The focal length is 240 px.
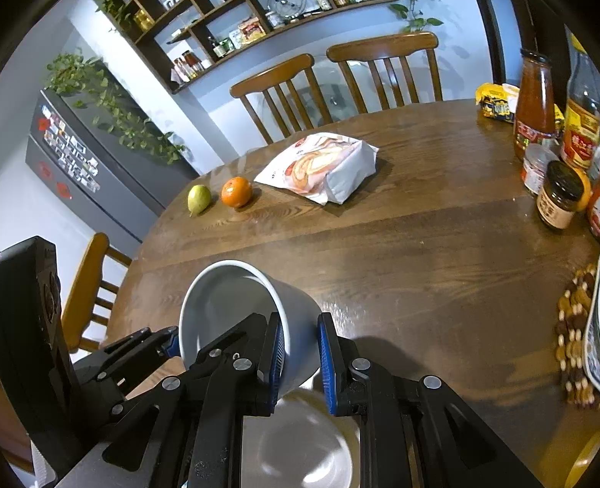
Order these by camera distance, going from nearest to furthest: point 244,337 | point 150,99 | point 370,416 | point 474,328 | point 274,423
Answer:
point 370,416 < point 244,337 < point 474,328 < point 274,423 < point 150,99

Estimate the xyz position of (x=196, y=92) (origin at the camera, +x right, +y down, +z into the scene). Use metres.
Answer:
(-0.635, -0.947, 1.139)

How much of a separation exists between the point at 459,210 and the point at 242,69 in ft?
4.354

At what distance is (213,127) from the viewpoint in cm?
132.1

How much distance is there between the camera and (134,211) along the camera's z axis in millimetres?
1173

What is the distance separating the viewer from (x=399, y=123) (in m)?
0.405

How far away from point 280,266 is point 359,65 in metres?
1.210

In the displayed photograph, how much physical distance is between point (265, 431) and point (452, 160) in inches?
17.48

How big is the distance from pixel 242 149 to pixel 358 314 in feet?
5.012

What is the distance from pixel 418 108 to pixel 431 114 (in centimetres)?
4.4

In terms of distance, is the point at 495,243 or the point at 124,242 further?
the point at 124,242

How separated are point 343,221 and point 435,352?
7.97 inches

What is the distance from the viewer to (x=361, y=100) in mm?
807

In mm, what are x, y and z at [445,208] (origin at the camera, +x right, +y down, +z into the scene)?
(184, -48, 257)

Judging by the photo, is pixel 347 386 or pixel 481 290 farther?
pixel 481 290

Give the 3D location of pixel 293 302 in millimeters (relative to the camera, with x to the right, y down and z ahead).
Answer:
(-3, 27, 107)

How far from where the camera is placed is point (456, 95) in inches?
36.98

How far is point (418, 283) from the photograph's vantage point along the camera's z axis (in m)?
0.223

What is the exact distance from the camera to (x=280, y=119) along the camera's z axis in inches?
42.39

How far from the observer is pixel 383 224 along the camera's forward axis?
0.285m

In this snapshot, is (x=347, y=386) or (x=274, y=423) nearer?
(x=347, y=386)

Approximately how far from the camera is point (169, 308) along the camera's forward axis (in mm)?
376

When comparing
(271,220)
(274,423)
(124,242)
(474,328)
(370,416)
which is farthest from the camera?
(124,242)
